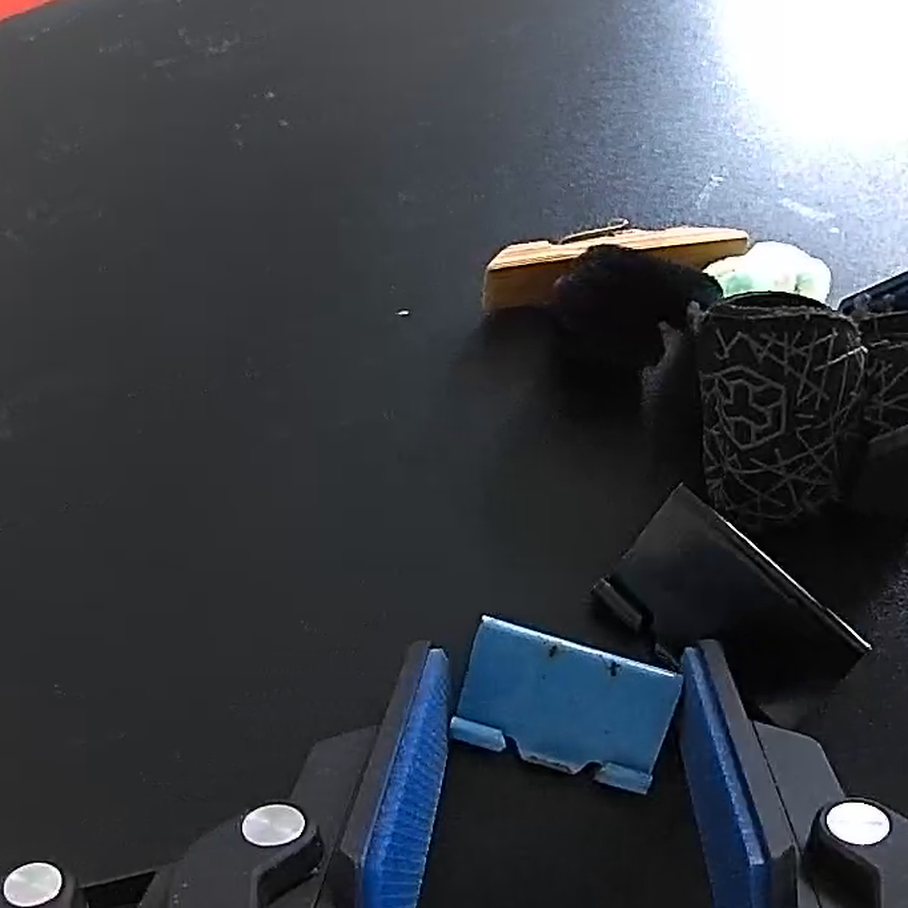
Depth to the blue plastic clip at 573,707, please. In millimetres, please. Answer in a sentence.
In camera coordinates, the blue plastic clip at 573,707 has a depth of 117 mm.
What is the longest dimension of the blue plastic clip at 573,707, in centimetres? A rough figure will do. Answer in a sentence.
The maximum extent of the blue plastic clip at 573,707 is roughly 3 cm.
